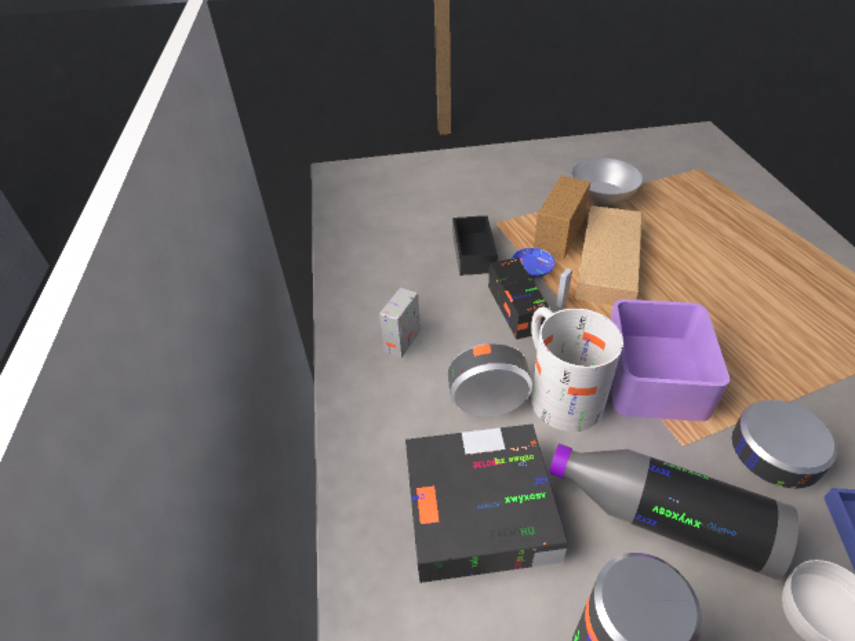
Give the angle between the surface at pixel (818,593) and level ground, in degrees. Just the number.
0
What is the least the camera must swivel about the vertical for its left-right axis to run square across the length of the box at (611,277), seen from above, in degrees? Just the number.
19
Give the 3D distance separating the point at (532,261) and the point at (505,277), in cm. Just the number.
10.1
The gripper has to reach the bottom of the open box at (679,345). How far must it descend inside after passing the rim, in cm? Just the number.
5.4
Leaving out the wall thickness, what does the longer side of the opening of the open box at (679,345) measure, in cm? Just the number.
11.1
